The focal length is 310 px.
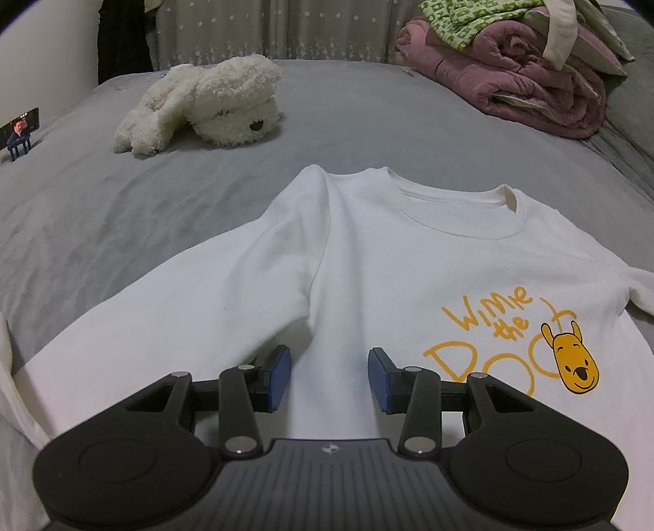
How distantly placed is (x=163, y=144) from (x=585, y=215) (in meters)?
0.60

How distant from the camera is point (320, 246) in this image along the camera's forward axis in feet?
0.67

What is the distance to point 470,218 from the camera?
0.861 feet

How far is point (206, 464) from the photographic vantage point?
0.05 meters

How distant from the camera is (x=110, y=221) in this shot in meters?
0.23

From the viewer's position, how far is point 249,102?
32.4 cm

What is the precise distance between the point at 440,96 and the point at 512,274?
69.9 centimetres

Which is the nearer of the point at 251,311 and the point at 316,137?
the point at 251,311

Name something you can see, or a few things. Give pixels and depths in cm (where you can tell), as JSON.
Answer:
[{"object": "white sweatshirt", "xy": [368, 261], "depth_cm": 21.2}, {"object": "white plush dog", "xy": [203, 103], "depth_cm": 30.3}, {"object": "grey bed", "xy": [122, 212], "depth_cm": 24.5}, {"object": "stand", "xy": [19, 141]}]

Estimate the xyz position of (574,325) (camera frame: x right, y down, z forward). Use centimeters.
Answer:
(19.5, 3.5, 18.2)

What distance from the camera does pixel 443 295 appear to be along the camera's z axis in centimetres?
19.7

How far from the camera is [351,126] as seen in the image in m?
0.42

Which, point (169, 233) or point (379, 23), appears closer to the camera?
point (169, 233)

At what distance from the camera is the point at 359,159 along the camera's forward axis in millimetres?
336

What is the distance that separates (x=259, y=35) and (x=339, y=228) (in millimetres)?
2284

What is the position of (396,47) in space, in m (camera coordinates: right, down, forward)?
(0.495, -1.739, 1.714)

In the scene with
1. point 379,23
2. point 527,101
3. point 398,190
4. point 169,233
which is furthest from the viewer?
point 379,23

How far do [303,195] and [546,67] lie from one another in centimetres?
86.7
